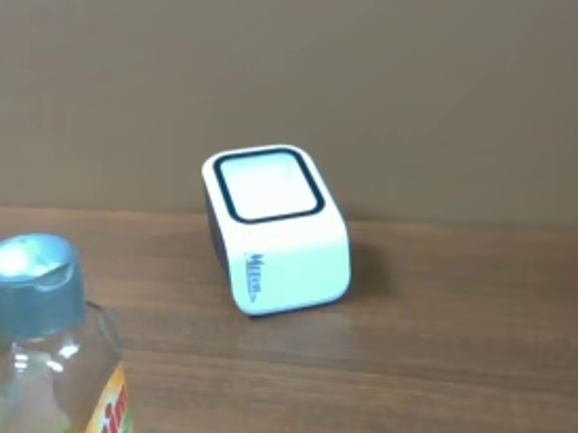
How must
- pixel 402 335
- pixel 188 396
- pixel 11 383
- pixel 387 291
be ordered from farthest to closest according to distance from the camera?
pixel 387 291 → pixel 402 335 → pixel 188 396 → pixel 11 383

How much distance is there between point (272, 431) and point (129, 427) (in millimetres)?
144

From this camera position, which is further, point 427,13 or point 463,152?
point 463,152

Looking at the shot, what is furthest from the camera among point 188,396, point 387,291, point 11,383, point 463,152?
point 463,152

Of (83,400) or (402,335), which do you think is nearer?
(83,400)

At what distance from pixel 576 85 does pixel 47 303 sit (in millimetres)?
472

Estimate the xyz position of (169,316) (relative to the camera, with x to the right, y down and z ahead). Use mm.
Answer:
(-88, 73, 497)

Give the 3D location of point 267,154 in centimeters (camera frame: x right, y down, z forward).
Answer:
(-1.7, -4.9, 55.1)

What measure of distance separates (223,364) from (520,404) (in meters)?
0.18

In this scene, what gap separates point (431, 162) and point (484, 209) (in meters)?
0.06

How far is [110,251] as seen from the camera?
1.975 ft

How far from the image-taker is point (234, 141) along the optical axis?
62.9 cm

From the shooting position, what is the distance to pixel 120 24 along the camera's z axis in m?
0.60

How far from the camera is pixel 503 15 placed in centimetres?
53.8

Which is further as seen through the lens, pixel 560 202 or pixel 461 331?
pixel 560 202

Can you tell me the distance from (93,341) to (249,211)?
27.3cm

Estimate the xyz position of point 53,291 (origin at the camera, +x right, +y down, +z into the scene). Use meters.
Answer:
(-0.076, 0.024, 0.217)

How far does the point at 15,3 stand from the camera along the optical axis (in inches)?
24.17

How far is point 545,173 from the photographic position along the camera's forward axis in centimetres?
58.4

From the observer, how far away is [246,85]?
60.4cm

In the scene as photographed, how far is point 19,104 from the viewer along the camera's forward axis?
25.88 inches

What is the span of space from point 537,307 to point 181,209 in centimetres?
34.5

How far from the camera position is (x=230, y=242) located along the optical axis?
1.559 feet
